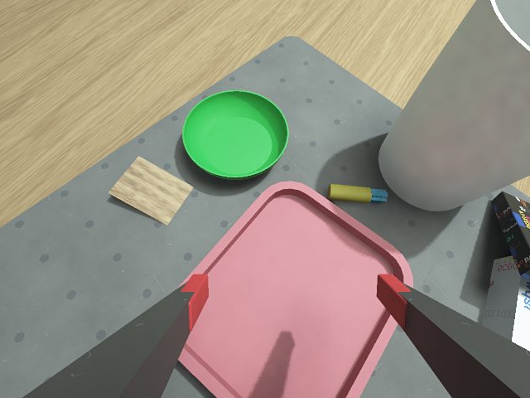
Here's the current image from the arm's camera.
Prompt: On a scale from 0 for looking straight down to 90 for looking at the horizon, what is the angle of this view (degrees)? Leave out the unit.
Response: 23

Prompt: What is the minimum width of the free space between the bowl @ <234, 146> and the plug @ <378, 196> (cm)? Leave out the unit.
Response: 5.2

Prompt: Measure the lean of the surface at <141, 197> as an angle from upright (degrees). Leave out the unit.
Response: 78

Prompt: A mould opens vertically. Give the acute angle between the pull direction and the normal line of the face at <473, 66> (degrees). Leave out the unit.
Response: 90

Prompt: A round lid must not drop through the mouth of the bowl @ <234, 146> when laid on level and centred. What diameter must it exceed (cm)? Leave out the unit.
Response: 9.4

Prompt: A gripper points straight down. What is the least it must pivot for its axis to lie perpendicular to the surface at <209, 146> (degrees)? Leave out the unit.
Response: 0

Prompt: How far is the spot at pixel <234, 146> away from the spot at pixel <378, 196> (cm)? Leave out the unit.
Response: 14.5

